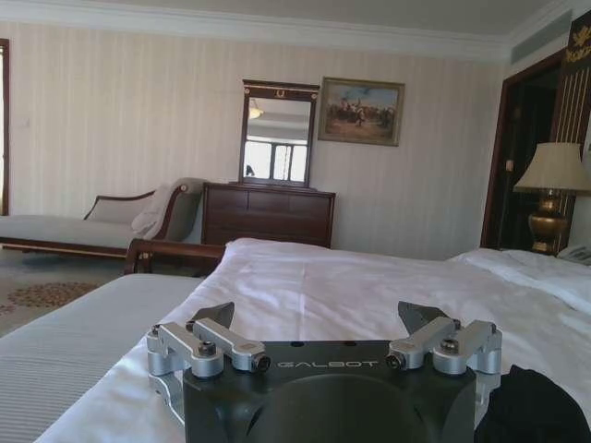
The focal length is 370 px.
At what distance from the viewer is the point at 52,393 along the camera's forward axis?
0.727 metres

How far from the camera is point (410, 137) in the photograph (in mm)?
3589

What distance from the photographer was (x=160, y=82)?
355.1cm

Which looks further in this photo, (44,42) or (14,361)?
(44,42)

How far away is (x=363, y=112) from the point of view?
3557 millimetres

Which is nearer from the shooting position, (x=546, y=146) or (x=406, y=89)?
(x=546, y=146)

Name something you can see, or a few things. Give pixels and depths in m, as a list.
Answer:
- shirt [534,408]: 0.405 m

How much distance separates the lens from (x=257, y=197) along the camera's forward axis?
3174mm

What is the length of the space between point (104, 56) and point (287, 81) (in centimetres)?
180.5

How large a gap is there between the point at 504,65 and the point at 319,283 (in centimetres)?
356.8

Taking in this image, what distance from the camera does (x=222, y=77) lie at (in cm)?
354.4

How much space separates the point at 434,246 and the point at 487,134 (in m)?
1.225

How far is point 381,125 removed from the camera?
357.2cm

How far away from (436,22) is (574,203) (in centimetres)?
199.0

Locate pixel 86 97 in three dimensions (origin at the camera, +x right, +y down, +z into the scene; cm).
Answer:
(-208.5, -128.1, 356.9)

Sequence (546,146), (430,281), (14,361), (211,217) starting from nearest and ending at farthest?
(14,361), (430,281), (546,146), (211,217)

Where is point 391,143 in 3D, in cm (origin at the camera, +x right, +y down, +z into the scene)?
(92.7, -82.3, 359.2)

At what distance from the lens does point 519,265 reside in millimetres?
1503
